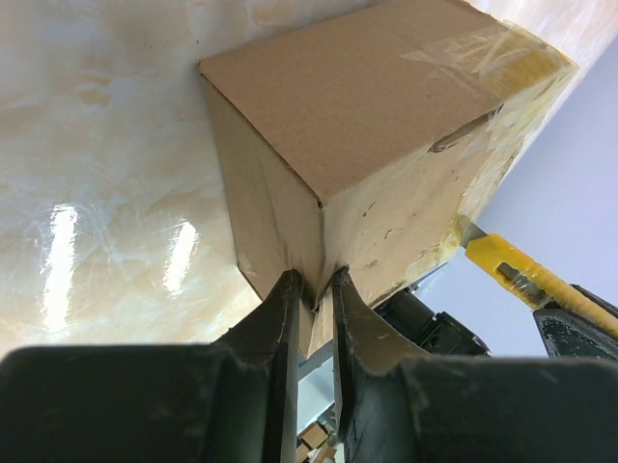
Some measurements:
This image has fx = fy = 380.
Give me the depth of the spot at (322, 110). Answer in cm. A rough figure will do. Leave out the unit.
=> 10
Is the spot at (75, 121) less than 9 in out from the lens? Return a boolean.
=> true
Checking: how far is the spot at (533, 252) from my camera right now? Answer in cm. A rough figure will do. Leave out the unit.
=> 73
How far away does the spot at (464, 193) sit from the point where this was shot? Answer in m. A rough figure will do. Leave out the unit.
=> 0.15
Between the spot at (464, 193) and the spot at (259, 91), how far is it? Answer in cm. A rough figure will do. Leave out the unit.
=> 9
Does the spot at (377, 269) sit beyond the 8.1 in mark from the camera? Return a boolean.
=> false
